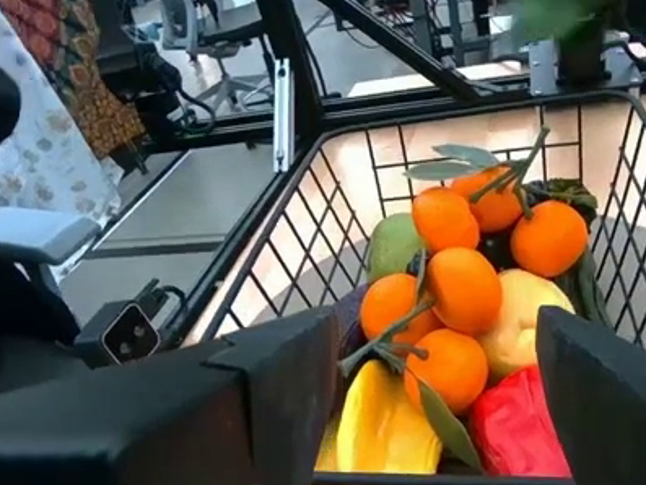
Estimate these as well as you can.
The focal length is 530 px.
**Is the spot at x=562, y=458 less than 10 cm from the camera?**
no

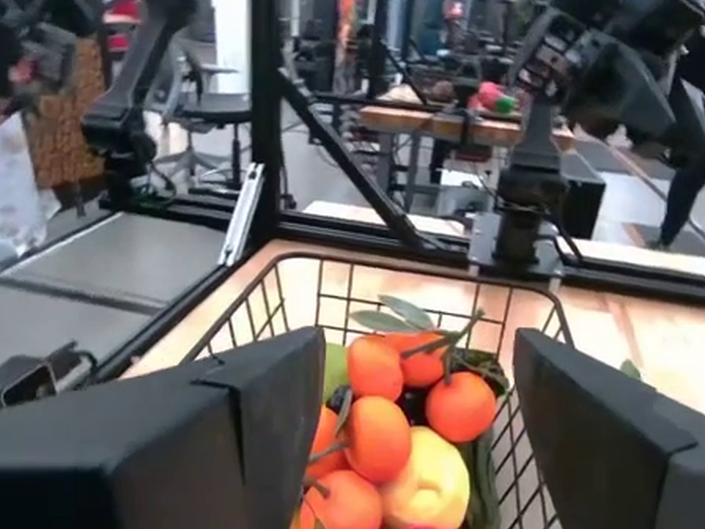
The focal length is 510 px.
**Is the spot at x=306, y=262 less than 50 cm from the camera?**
no

